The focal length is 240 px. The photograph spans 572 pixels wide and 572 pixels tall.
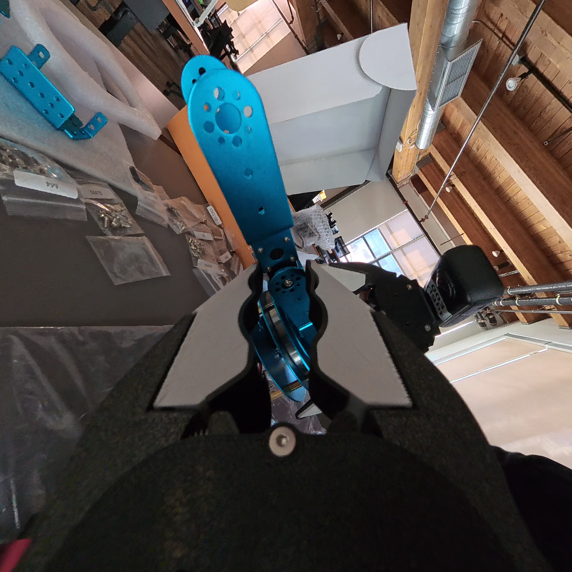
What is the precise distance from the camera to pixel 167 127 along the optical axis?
15.44 inches

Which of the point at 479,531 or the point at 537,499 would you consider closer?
the point at 479,531

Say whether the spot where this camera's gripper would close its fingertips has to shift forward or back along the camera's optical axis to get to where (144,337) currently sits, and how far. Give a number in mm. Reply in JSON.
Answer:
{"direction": "forward", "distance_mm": 21}

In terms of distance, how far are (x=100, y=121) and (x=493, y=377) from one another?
462.1 cm

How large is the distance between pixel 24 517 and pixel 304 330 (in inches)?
5.63

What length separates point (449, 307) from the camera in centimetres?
19.6

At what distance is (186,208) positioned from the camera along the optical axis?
1.013ft

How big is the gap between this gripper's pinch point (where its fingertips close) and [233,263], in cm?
20.9

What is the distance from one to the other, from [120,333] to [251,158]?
0.142m

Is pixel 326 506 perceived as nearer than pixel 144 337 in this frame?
Yes

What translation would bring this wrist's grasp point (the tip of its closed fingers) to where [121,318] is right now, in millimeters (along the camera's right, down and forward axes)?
(-114, 37, 13)

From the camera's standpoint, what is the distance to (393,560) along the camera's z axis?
1.48 inches

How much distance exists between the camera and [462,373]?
392.6 cm

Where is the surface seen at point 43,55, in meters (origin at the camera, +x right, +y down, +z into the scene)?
(-0.190, -0.180, 0.188)

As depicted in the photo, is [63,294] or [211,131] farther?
[63,294]

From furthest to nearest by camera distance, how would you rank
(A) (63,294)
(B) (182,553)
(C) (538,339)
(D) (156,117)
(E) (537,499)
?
(C) (538,339), (D) (156,117), (E) (537,499), (A) (63,294), (B) (182,553)

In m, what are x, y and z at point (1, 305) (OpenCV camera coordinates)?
(-0.137, 0.010, 0.116)

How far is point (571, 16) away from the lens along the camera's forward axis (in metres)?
1.861

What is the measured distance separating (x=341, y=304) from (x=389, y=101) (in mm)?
481

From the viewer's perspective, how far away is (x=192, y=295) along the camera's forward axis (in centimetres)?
24.3

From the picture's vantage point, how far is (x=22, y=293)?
12.5 cm

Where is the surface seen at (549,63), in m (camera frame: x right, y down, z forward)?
(2.561, -2.167, 2.335)

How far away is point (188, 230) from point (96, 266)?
5.43 inches

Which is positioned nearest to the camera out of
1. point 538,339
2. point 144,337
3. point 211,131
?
point 211,131

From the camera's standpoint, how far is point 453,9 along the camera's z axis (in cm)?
221.3

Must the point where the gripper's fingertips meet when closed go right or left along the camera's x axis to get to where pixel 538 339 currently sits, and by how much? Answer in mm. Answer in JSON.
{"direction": "right", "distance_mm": 3871}

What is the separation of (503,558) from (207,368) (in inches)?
2.73
